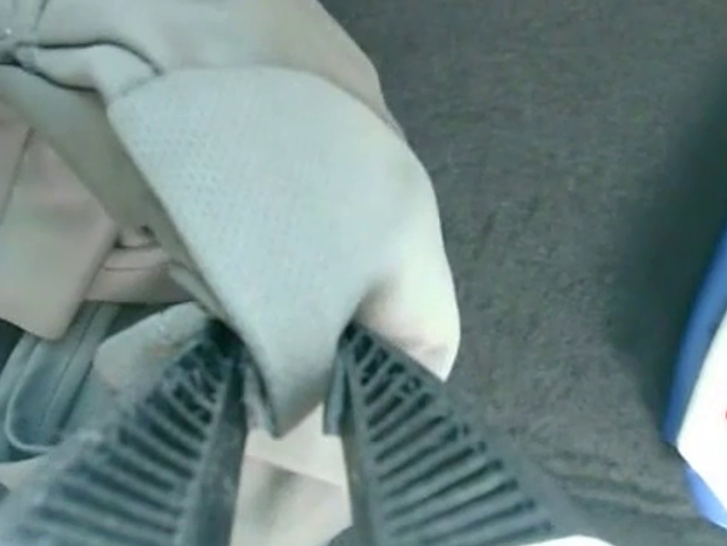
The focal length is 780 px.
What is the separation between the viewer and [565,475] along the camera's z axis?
25.7 centimetres

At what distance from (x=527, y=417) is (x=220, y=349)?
0.506 ft

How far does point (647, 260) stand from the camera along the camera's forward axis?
24.8 cm

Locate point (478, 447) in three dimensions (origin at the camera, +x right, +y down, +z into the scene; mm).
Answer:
(14, 22, 100)

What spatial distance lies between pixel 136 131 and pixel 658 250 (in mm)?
181

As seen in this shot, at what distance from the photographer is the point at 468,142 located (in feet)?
0.790

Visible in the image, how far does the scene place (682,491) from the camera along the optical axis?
259mm

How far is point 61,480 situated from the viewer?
9.1cm

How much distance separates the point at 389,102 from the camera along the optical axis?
238 mm

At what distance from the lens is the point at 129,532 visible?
8.8 centimetres

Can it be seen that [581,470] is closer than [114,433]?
No

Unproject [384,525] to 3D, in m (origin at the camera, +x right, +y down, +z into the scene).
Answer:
(0.002, 0.028, 0.091)

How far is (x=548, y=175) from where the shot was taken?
24.3 cm

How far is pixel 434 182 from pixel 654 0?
87 mm

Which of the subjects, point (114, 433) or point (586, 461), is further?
point (586, 461)

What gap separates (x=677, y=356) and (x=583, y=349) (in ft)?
0.098

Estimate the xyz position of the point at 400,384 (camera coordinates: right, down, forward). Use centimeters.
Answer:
(0.5, 1.6, 11.2)

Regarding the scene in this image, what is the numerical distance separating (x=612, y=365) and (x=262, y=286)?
16.2cm

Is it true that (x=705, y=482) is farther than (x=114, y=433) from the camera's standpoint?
Yes

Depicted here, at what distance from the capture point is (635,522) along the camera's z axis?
26.0 cm

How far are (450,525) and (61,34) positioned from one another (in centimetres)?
9.8
